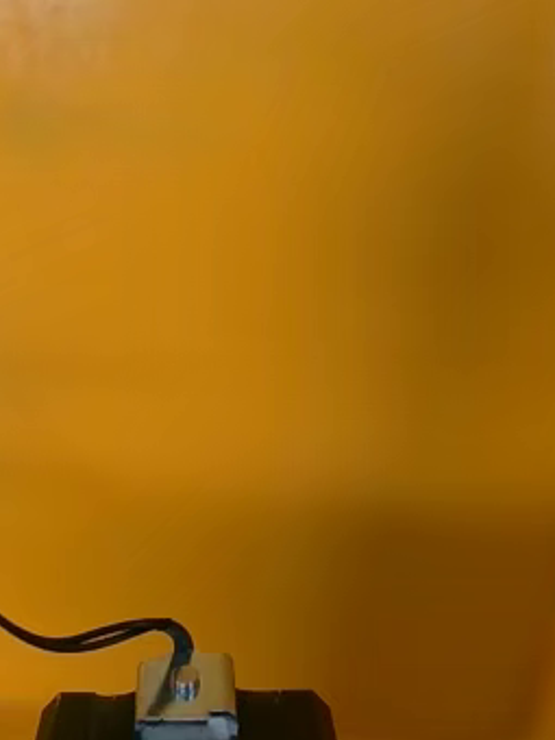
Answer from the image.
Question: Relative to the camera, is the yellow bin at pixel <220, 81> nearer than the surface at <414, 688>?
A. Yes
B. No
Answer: A

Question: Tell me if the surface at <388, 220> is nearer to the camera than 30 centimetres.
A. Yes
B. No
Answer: A

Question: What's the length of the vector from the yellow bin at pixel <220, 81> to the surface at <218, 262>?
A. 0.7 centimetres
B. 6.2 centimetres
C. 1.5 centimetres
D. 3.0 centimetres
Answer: D

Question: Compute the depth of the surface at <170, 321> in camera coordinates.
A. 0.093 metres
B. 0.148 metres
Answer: B

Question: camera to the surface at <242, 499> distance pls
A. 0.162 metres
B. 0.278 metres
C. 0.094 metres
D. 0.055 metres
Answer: A

